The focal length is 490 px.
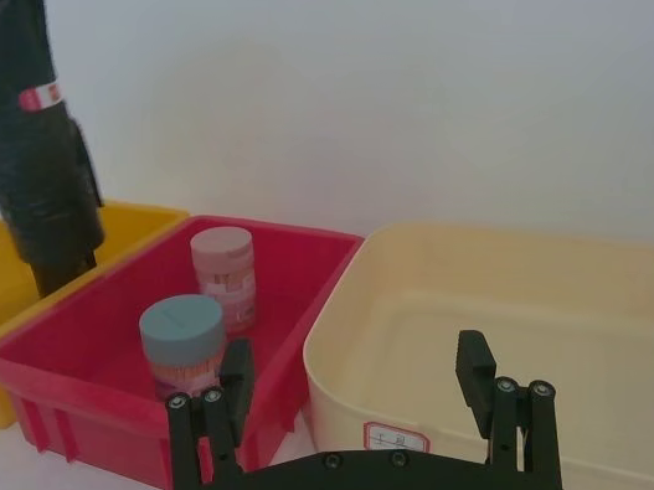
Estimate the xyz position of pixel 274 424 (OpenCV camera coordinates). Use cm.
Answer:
(-3.1, 10.9, 29.6)

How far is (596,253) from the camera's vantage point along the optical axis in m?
0.41

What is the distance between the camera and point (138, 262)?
0.40m

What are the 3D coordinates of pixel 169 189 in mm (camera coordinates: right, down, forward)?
(-196, -69, 609)

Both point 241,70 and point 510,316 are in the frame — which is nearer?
point 510,316

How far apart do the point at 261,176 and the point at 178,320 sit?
0.29 meters

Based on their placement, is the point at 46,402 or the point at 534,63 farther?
the point at 534,63

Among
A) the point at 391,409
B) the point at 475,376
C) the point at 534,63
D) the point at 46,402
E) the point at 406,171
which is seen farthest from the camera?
the point at 406,171

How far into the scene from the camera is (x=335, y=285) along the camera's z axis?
355 mm

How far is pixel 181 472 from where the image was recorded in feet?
0.41

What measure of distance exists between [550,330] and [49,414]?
38.4 cm

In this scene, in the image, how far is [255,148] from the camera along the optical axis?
543mm

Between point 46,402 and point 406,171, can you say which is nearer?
point 46,402

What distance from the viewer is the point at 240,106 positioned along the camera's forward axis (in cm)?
52.6

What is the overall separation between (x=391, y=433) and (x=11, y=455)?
0.25m

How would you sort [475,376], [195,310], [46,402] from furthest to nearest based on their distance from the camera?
1. [195,310]
2. [46,402]
3. [475,376]

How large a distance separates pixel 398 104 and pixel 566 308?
24.4 centimetres

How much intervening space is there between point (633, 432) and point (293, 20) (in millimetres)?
442

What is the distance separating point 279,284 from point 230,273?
0.283ft

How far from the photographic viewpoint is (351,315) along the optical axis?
14.81 inches

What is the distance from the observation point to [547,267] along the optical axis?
427 mm

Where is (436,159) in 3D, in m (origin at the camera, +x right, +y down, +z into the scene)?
(0.108, -0.084, 0.478)

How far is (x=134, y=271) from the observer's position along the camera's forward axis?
400 mm
